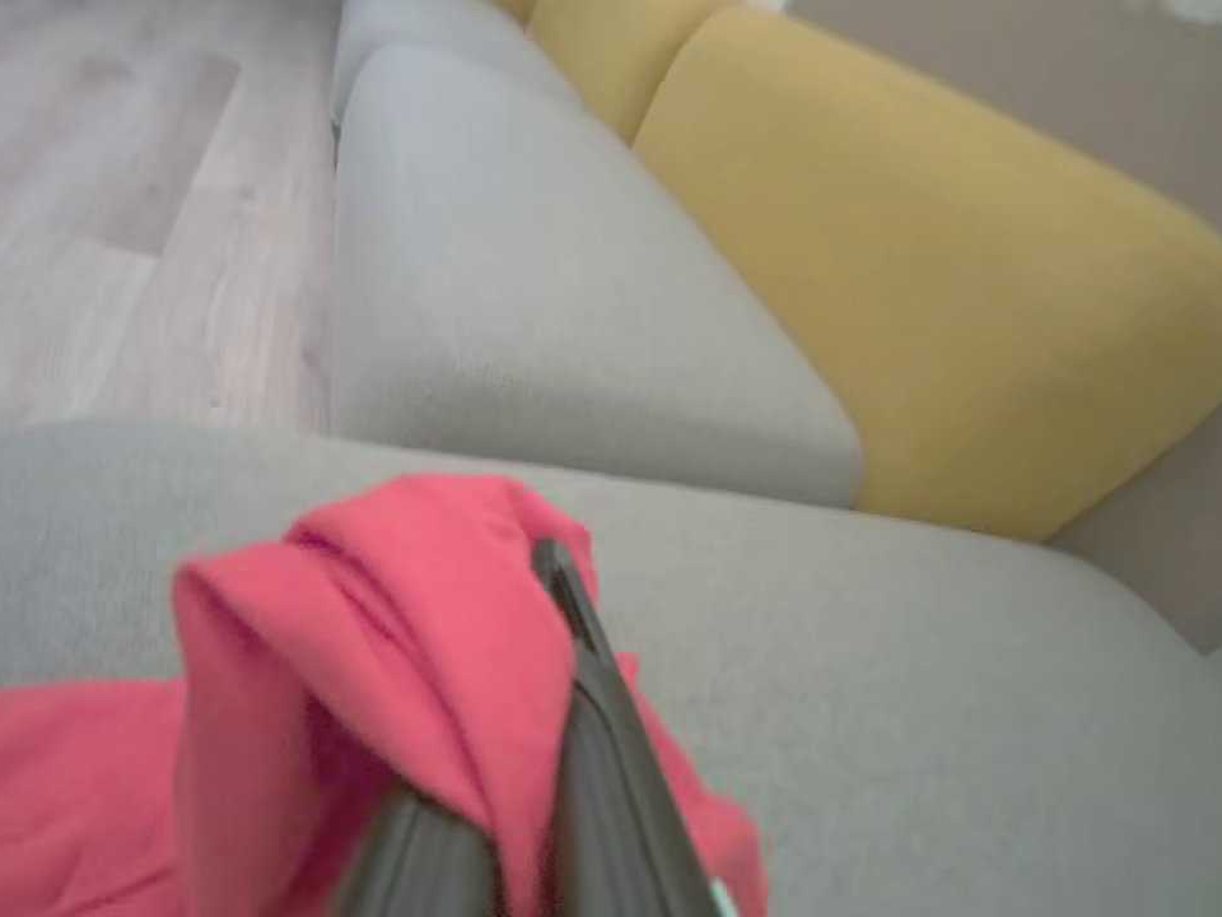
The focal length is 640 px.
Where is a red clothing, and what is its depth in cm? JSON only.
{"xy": [112, 797], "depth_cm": 18.0}
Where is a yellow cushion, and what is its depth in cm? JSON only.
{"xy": [1017, 310], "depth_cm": 63.0}
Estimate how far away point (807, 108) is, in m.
0.945
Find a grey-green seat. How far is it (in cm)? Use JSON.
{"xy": [978, 743], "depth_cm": 39.8}
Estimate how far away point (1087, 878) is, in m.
0.349
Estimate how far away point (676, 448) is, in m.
0.617
